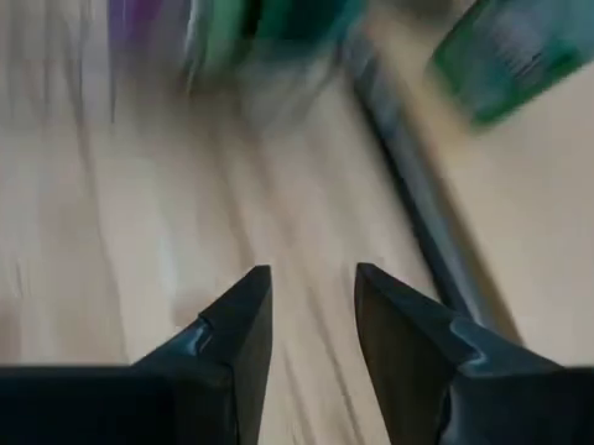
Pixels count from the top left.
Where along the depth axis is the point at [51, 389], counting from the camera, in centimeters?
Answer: 3.2cm
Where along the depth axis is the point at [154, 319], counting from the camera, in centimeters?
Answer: 30.1cm
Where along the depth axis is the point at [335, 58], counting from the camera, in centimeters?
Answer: 46.2cm
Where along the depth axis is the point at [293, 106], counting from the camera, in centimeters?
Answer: 41.8cm
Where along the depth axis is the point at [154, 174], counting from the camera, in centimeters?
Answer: 33.3cm
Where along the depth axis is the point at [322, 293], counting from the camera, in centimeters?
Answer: 37.0cm
